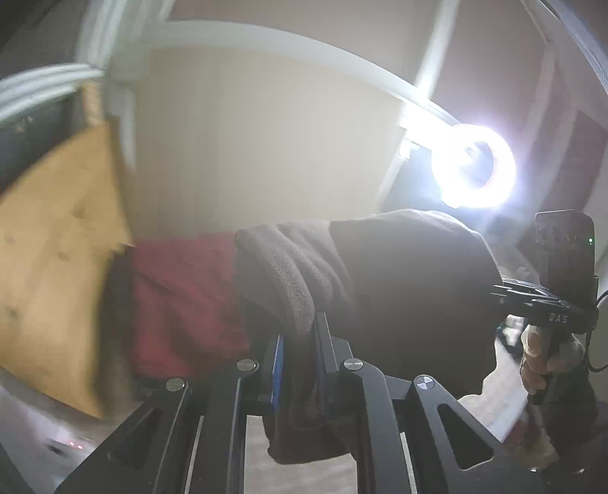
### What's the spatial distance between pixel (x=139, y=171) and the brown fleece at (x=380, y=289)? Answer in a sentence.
The distance separating pixel (x=139, y=171) and the brown fleece at (x=380, y=289) is roughly 484 millimetres.

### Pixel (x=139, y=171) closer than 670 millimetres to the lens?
Yes.

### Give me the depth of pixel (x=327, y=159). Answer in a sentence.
The z-distance from the camera to pixel (x=327, y=159) is 469 millimetres.

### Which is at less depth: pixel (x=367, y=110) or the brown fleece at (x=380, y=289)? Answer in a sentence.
When pixel (x=367, y=110) and the brown fleece at (x=380, y=289) are compared by distance to the camera, the closer is the brown fleece at (x=380, y=289).

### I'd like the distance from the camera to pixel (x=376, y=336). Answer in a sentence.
The picture puts pixel (x=376, y=336) at a depth of 126 millimetres.

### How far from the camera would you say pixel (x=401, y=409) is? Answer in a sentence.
Pixel (x=401, y=409) lies at roughly 59 millimetres from the camera.

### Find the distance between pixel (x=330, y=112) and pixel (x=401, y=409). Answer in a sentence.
The distance from pixel (x=330, y=112) to pixel (x=401, y=409) is 491 millimetres.

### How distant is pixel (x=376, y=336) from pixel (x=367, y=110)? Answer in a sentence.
From pixel (x=367, y=110) to pixel (x=376, y=336) it is 485 millimetres.

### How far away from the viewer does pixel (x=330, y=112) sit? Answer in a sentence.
The estimated depth of pixel (x=330, y=112) from the camera is 409 millimetres.

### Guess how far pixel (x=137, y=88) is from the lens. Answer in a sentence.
Relative to the camera, pixel (x=137, y=88) sits at a depth of 276 millimetres.

